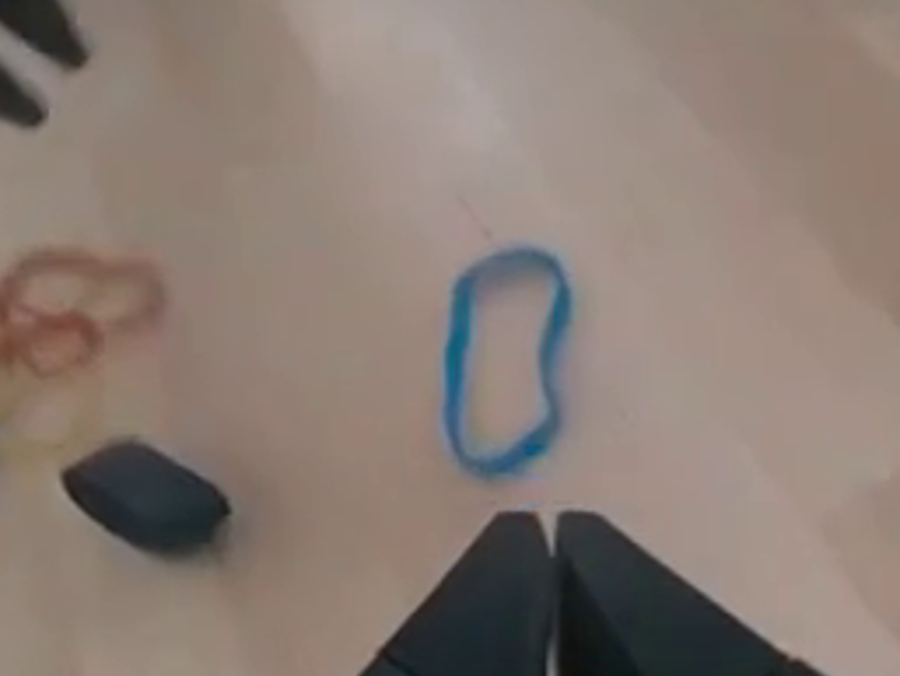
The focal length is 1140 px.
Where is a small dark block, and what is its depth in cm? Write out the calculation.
Pixel: (155, 506)
Opposite edges: (120, 534), (168, 457)
Size in pixels = √((168 - 120)² + (534 - 457)²) = 91 px
True size ≈ 2.5 cm
Distance = focal length · true size / size in pixels = 1140 · 2.5 / 91 = 31.3 cm
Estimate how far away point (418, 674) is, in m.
0.074
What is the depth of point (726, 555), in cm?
26.8
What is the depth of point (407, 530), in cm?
30.3
